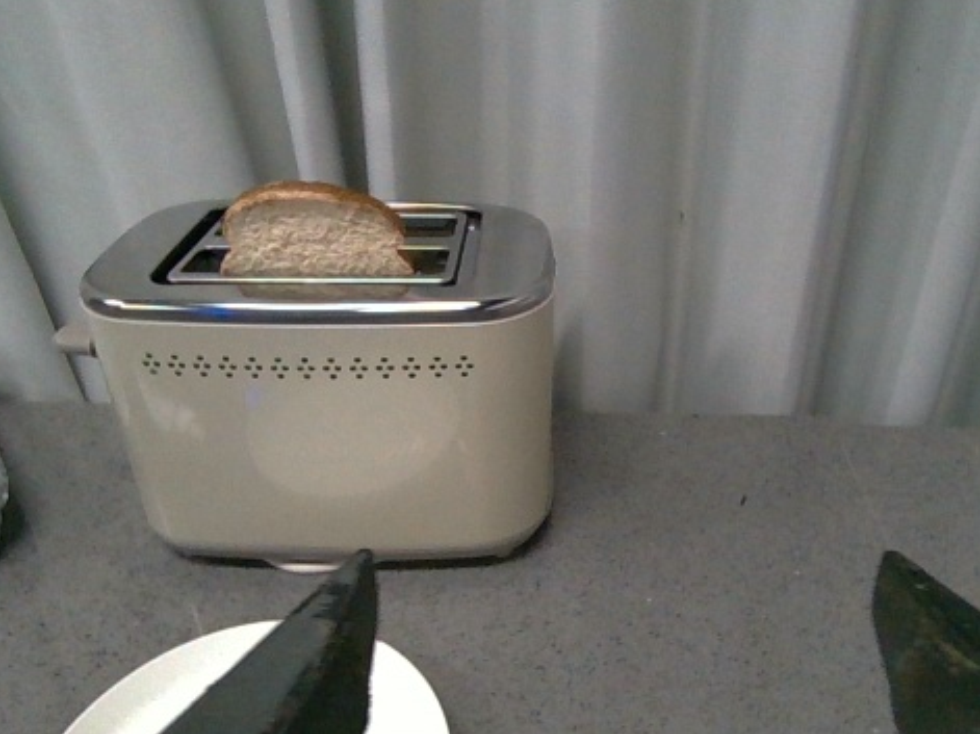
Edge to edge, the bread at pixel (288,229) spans 1.9 inches.
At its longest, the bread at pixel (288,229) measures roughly 3.8 inches.
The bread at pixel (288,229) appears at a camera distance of 16.8 inches.
